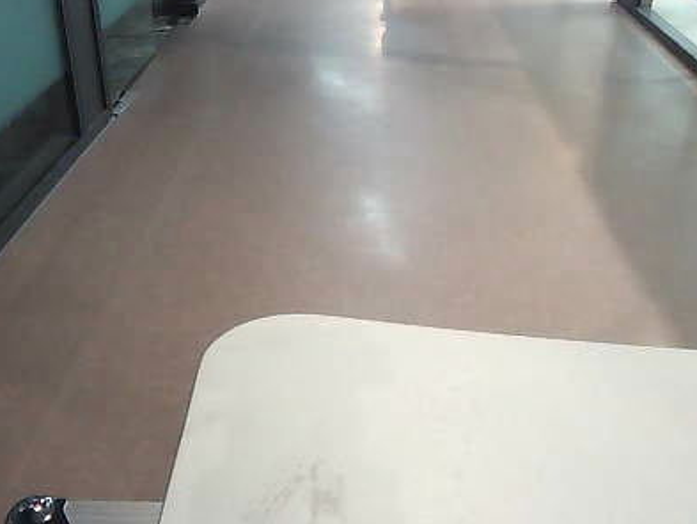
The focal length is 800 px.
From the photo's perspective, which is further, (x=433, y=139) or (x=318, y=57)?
(x=318, y=57)

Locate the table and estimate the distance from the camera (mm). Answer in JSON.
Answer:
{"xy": [564, 466], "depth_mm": 314}

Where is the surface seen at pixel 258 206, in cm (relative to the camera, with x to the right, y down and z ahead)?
(-21.2, -12.9, 188.0)

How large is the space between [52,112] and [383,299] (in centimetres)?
93.9

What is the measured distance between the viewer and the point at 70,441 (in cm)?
121.2

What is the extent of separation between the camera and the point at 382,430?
32.3 centimetres

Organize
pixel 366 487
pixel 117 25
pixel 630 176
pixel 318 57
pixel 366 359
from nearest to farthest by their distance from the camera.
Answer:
pixel 366 487, pixel 366 359, pixel 630 176, pixel 117 25, pixel 318 57

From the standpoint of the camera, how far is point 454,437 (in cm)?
32.3

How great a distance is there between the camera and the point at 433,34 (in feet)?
10.145

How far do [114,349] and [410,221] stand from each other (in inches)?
29.84

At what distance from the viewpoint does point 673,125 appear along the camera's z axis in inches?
96.27

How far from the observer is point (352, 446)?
312 millimetres

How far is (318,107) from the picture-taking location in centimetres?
242.6

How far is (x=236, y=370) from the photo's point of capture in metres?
0.348

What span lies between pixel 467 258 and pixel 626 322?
1.165 feet

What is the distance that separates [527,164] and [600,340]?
0.777 meters

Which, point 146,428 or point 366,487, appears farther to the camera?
point 146,428

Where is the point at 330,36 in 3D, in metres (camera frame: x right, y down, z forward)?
(-0.066, -0.841, 3.016)
